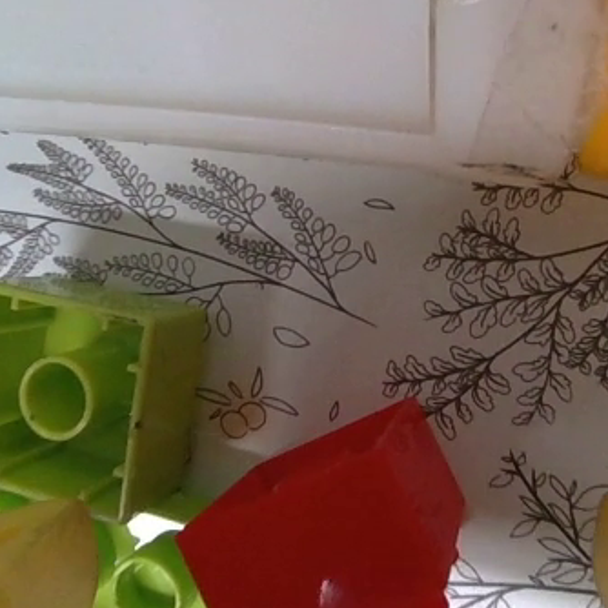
In this image, is the green brick at (77, 394) less than 40 millimeters from the tips of the fingers? (Y/N)
N.
how far r the fingers from the red brick at (332, 539)
5 millimeters.
